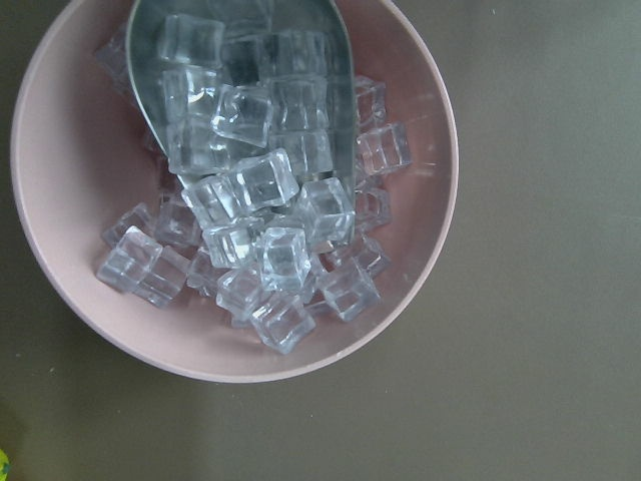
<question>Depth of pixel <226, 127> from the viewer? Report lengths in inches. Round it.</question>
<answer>9in</answer>
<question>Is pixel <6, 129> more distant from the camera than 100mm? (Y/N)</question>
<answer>Y</answer>
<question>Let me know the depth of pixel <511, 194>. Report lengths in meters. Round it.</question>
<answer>0.32m</answer>
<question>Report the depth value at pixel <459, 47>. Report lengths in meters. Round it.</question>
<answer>0.30m</answer>
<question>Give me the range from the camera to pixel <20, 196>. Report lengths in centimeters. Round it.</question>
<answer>20cm</answer>
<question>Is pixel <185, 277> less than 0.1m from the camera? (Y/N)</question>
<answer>N</answer>
